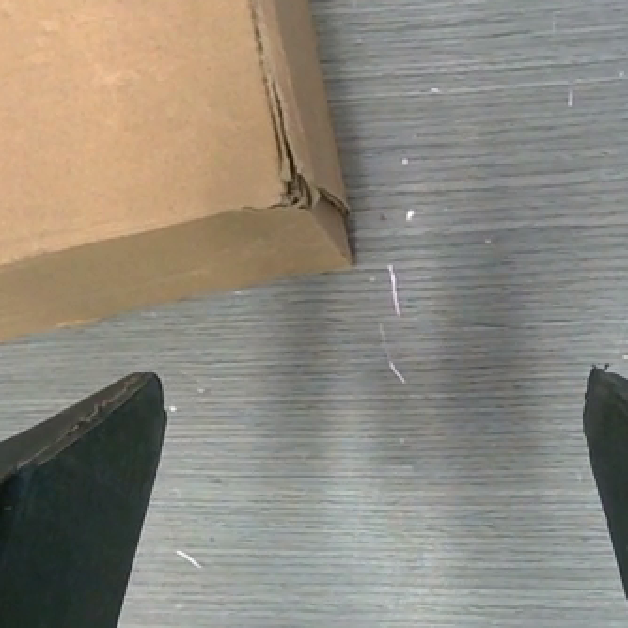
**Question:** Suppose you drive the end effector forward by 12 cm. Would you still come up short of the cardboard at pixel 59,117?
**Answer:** no

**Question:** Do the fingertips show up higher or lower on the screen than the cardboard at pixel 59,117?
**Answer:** lower

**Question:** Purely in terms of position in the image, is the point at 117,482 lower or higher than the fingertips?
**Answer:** lower

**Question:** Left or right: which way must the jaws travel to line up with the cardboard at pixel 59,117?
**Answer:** left

